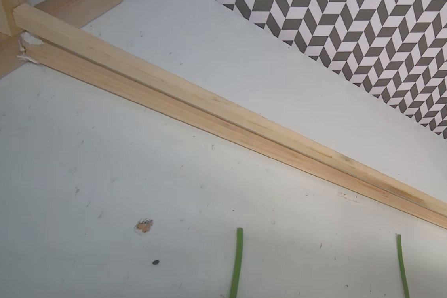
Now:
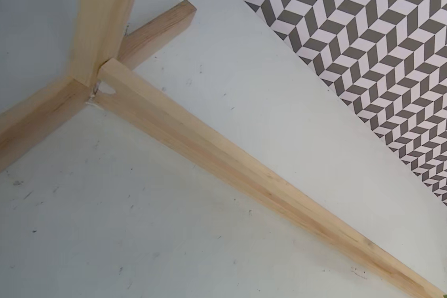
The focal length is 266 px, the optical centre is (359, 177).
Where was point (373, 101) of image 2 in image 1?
[338, 48]
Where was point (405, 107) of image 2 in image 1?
[371, 44]
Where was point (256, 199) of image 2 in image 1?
[217, 134]
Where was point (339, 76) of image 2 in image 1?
[297, 32]
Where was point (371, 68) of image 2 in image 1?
[324, 11]
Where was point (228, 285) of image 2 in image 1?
[196, 206]
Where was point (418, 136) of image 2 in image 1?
[395, 72]
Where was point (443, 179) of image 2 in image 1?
[437, 113]
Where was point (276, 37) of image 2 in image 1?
[223, 8]
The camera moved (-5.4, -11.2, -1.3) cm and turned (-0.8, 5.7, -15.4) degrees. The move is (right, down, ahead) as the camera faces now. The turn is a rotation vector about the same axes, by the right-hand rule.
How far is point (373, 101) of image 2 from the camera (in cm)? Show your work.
In image 1: (338, 48)
Lens distortion: small, but non-square pixels can throw off triangulation
Depth ≈ 51.5 cm
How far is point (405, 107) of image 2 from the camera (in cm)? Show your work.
In image 1: (371, 44)
Lens distortion: small, but non-square pixels can throw off triangulation
Depth ≈ 52.0 cm
